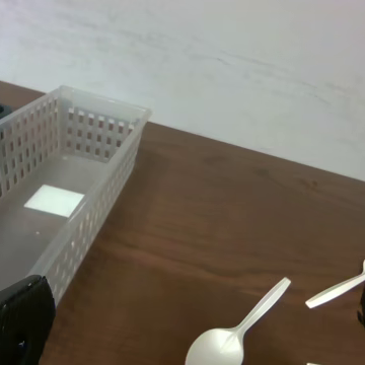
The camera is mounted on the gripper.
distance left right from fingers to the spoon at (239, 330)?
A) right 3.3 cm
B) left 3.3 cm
A
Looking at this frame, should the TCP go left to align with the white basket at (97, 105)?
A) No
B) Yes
B
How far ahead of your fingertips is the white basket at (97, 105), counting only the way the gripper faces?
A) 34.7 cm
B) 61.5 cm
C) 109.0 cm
A
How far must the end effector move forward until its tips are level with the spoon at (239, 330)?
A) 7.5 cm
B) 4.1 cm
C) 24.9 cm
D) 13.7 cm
D
